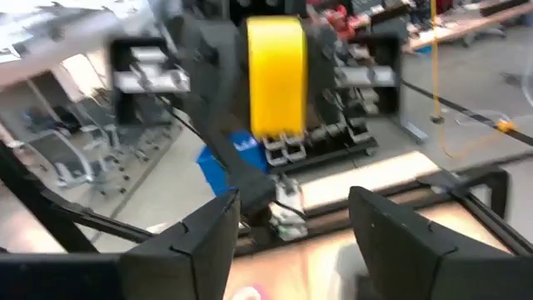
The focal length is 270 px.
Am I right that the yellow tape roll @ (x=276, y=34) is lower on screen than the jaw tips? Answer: No
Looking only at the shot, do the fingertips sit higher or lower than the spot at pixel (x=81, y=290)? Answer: Higher
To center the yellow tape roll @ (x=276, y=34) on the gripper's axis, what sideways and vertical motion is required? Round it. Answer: 1 centimetre to the left, then 6 centimetres up
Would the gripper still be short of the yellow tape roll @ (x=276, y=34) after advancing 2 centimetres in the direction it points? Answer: No
